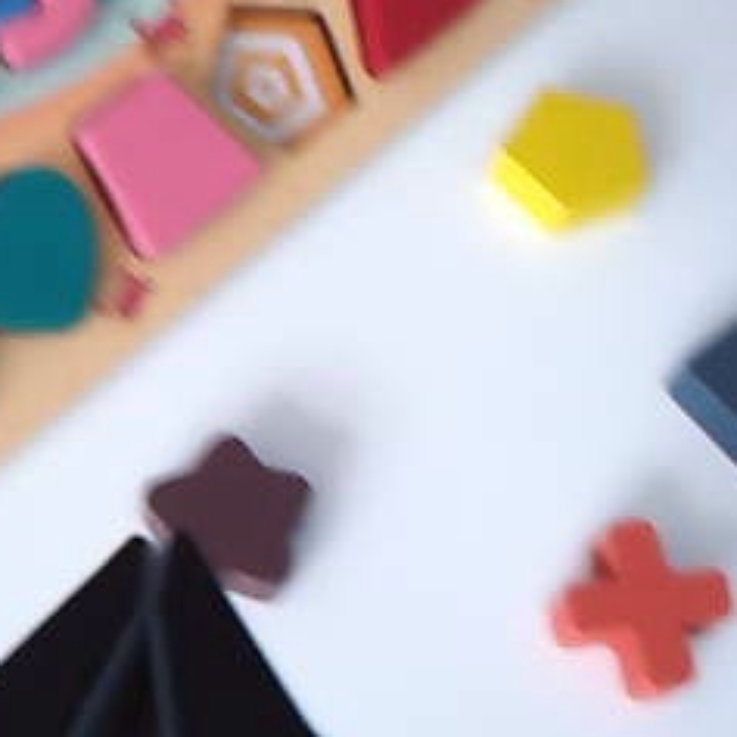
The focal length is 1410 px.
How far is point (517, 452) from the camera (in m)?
0.31
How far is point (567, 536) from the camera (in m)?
0.30
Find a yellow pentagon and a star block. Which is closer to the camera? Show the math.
Yellow pentagon: pixel (570, 163), depth: about 32.4 cm
Star block: pixel (231, 505), depth: about 28.8 cm
Compare the depths: 28.8 < 32.4
Closer to the camera: star block
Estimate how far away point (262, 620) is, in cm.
28.7
